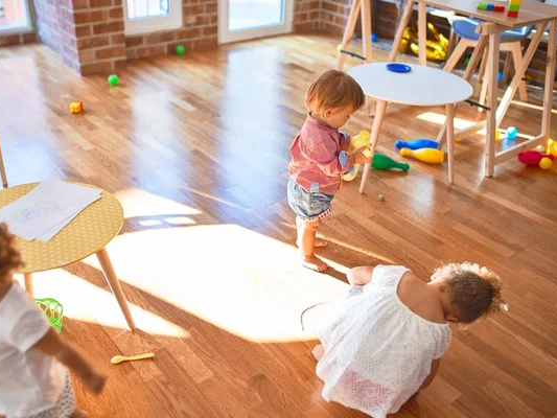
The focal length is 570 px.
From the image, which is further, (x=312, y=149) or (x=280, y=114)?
(x=280, y=114)

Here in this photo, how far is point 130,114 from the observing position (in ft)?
10.7

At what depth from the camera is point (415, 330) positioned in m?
1.40

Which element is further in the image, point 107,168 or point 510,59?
point 510,59

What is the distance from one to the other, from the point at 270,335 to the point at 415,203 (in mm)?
1067

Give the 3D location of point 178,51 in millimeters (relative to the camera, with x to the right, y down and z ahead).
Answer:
(-754, -1182, 4313)

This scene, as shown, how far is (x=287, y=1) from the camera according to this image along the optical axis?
4.86 meters

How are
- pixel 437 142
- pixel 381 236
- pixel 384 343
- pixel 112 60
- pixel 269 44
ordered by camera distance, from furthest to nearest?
pixel 269 44, pixel 112 60, pixel 437 142, pixel 381 236, pixel 384 343

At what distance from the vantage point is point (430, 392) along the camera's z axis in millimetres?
1641

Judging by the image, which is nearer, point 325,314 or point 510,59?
point 325,314

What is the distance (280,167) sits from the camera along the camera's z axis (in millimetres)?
2799

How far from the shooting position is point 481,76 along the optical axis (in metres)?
3.91

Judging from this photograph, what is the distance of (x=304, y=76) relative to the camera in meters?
3.99

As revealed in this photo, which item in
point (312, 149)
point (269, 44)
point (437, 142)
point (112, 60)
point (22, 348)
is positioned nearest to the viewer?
point (22, 348)

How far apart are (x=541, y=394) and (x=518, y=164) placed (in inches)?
62.5

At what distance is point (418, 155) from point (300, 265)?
43.8 inches

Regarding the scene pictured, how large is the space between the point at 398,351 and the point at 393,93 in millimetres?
1298

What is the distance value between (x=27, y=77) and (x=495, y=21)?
2.79m

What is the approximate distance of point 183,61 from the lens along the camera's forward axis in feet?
13.8

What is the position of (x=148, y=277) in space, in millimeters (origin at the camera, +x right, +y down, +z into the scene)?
(-454, 240, 2009)

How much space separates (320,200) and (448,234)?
692 mm

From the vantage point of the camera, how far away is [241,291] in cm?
198

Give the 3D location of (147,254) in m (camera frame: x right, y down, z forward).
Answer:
(-0.48, 0.17, 2.12)
